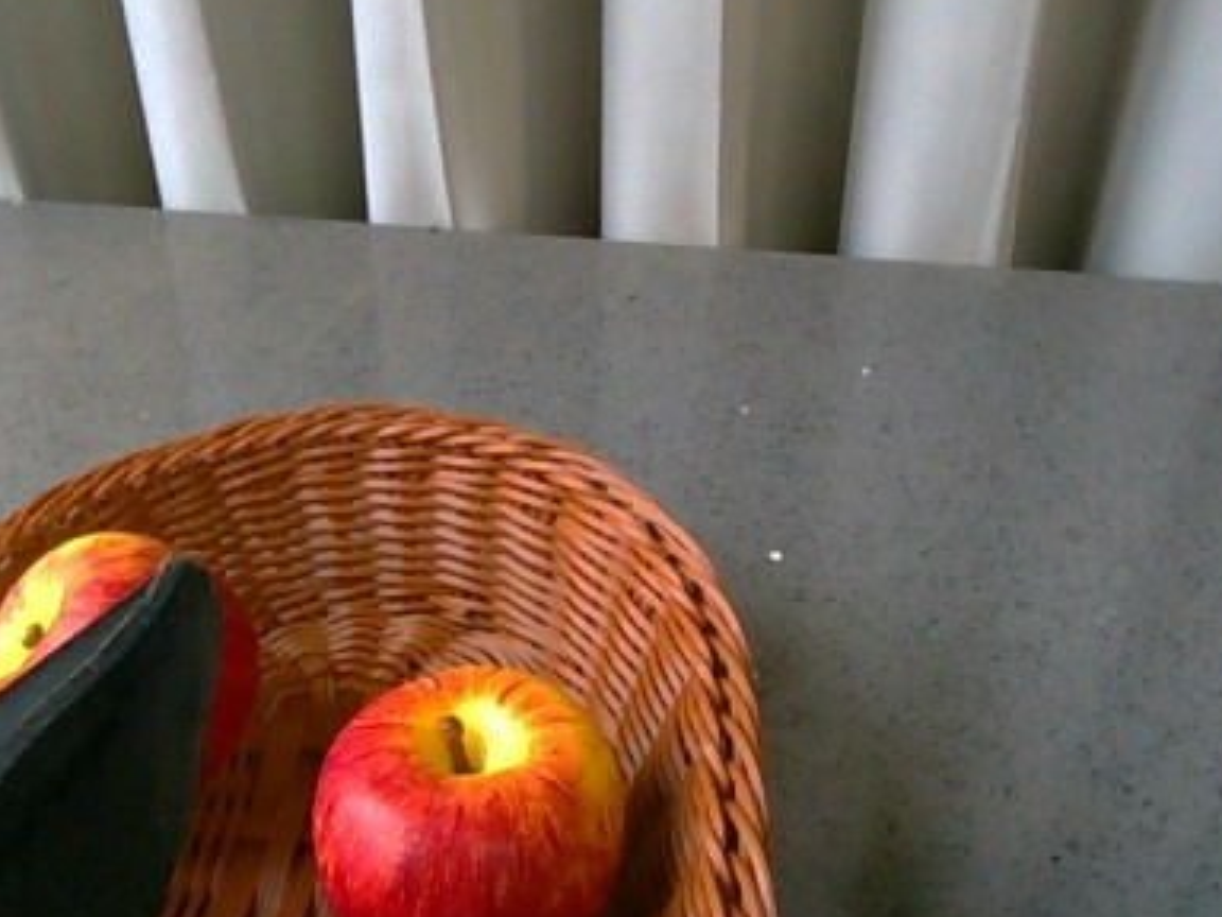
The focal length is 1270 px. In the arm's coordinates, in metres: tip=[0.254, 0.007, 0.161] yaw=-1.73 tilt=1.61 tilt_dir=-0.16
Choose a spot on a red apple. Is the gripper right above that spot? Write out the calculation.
Red apple: pixel (469, 807)
Where the gripper would land: below the image
Error right in the image ≈ -0.034 m
Error up in the image ≈ 0.116 m
Image right, in the arm's axes = (cos(yaw), sin(yaw)) = (cos(-1.73), sin(-1.73)) = (-0.159, -0.987)
Image up, in the arm's axes = (-sin(yaw), cos(yaw)) = (0.987, -0.159)
Move = error right × image right + error up × image up = -0.034 × (-0.159, -0.987) + 0.116 × (0.987, -0.159) = (0.120, 0.015) m
Goal = tip + move = (0.254, 0.007) + (0.120, 0.015) = (0.374, 0.022) m
Distance to move = √(0.120² + 0.015²) = 0.121 m
Lined up (within 0.02 m)? 0.121 ≥ 0.02, so no
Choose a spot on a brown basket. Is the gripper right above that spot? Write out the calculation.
Brown basket: pixel (393, 542)
Where the gripper would land: below the image
Error right in the image ≈ -0.074 m
Error up in the image ≈ 0.268 m
Image right, in the arm's axes = (cos(yaw), sin(yaw)) = (cos(-1.73), sin(-1.73)) = (-0.159, -0.987)
Image up, in the arm's axes = (-sin(yaw), cos(yaw)) = (0.987, -0.159)
Move = error right × image right + error up × image up = -0.074 × (-0.159, -0.987) + 0.268 × (0.987, -0.159) = (0.276, 0.030) m
Goal = tip + move = (0.254, 0.007) + (0.276, 0.030) = (0.530, 0.037) m
Distance to move = √(0.276² + 0.030²) = 0.278 m
Lined up (within 0.02 m)? 0.278 ≥ 0.02, so no
